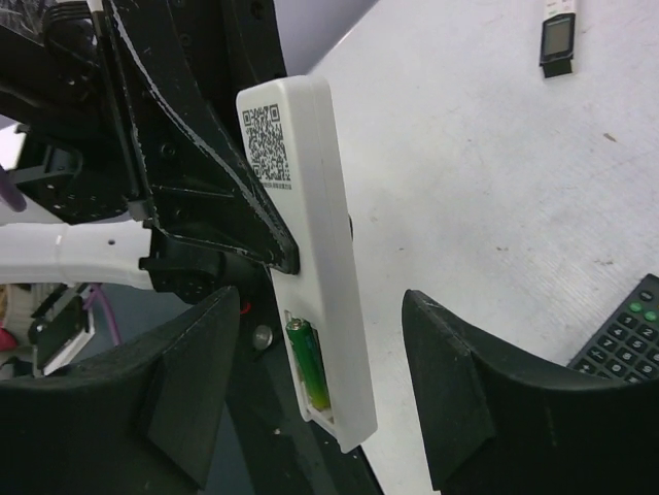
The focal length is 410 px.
<question>To grab the thin black remote from the side while staying clear of the green battery at (299,329), approach from its left or right side, camera's view?
(a) left (b) right</question>
<answer>(b)</answer>
<question>If the gripper always grabs whichever remaining object is closest to the camera, would it grab the thin black remote earlier than the green battery at (299,329)?
(a) yes (b) no</question>
<answer>(b)</answer>
<question>If a plan requires the thin black remote to be right of the gripper in the camera view, is that requirement met?
(a) no (b) yes</question>
<answer>(b)</answer>
<question>If a sonar at the camera pinged, whose echo would come back last, the thin black remote or the green battery at (299,329)?
(a) the thin black remote (b) the green battery</question>
<answer>(a)</answer>
